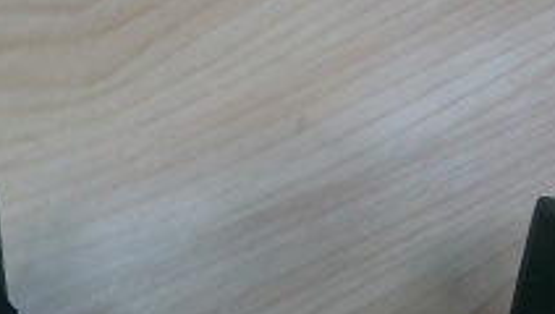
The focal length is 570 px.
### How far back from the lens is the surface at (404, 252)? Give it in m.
About 0.112 m.

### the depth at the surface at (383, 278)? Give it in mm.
About 109 mm.

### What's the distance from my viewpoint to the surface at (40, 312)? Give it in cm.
About 10.6 cm.

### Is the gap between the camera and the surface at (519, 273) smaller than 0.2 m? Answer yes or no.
Yes.

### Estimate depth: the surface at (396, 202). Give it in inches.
About 4.6 in.

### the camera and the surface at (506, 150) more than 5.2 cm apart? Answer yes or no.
Yes.

